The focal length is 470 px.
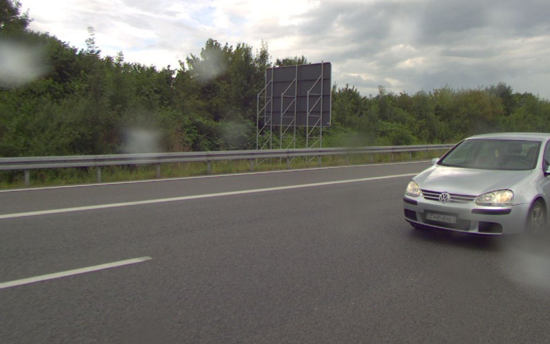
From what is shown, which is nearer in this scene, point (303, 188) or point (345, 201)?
point (345, 201)

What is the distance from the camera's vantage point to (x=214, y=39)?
46.8m

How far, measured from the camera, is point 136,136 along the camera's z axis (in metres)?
17.8

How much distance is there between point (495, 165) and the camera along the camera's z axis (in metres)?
7.01

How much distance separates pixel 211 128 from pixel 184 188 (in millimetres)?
19785

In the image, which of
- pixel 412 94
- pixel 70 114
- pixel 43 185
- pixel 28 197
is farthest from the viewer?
pixel 412 94

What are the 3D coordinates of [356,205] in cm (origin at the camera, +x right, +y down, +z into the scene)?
(162, 64, 944)

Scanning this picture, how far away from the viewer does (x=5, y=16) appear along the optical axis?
27.8 meters

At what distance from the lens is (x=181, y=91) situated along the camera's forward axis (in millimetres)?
34766

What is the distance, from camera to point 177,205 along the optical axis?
915cm

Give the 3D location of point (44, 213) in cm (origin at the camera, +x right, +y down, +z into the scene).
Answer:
(-402, 69, 810)

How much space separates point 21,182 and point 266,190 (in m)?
6.89

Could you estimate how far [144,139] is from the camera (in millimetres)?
18402

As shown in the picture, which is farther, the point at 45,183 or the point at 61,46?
the point at 61,46

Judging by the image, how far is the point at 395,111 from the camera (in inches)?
1879

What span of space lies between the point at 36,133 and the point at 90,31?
4322 mm

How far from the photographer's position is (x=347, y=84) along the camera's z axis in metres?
48.4

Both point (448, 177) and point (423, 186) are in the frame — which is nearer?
point (448, 177)

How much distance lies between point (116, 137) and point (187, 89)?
1817cm

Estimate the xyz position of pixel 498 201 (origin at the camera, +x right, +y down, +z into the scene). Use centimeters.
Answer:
(289, 36, 624)

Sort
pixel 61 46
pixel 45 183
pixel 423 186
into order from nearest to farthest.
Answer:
pixel 423 186, pixel 45 183, pixel 61 46

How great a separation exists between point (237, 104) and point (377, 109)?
15647 millimetres

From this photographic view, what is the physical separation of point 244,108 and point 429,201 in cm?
2901
